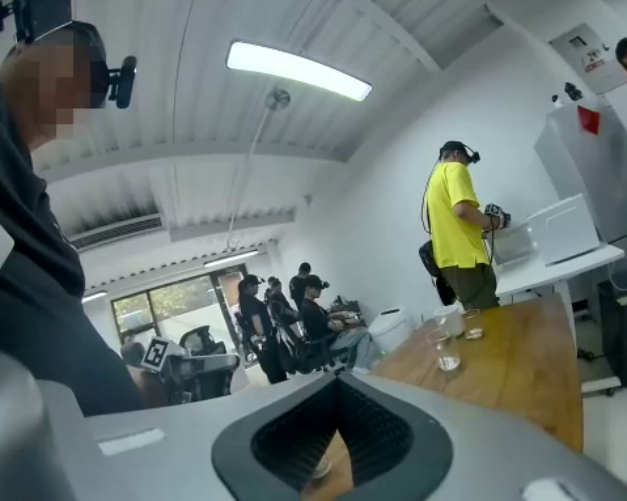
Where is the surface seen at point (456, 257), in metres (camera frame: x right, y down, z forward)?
(0.810, 0.020, 0.965)

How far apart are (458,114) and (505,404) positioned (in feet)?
7.61

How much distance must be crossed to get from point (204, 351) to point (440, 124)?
2815 millimetres

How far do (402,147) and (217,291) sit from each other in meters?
4.80

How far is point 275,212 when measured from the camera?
409.4 cm

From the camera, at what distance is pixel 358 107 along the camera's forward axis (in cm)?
212.8

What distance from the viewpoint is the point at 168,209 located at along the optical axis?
261.1cm

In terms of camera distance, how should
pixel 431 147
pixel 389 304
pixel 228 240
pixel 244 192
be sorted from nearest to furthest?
pixel 431 147, pixel 389 304, pixel 244 192, pixel 228 240

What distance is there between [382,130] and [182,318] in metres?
5.31

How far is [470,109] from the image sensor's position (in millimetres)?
1351

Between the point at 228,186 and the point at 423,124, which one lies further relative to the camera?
the point at 228,186

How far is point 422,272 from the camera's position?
2.12 m

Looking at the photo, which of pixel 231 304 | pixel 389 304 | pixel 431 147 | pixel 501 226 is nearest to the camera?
pixel 501 226

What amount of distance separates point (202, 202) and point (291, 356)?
251.1 cm

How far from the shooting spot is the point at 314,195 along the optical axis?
360.3 cm

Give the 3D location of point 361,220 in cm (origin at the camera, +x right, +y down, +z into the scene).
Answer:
(68.4, -44.0, 278.6)

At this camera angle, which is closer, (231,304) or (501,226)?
(501,226)

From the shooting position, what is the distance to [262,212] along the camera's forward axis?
388.8cm

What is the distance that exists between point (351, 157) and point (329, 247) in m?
1.53

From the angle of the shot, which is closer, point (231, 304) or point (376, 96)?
point (376, 96)

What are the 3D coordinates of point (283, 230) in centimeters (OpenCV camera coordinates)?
(-73.6, -48.4, 488.3)

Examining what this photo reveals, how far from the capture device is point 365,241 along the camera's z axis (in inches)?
109.96

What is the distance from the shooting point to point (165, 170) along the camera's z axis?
1.99 metres
